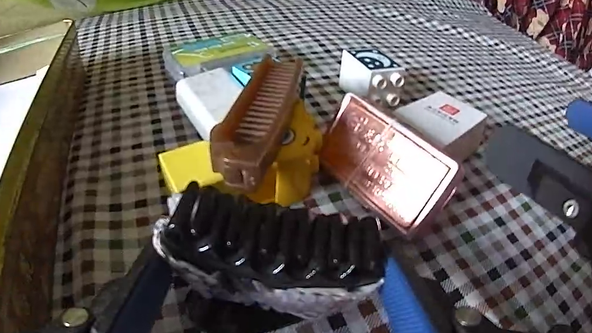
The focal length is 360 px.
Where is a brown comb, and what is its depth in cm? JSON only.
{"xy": [259, 122], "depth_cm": 15.3}
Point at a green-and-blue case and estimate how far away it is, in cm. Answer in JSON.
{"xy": [218, 52], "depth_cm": 25.6}
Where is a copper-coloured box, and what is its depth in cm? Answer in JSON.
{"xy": [391, 157], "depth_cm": 15.9}
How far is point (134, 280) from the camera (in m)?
0.086
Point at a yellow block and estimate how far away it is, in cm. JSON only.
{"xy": [291, 163], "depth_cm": 16.1}
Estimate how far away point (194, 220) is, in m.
0.102
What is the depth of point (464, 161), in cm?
20.2
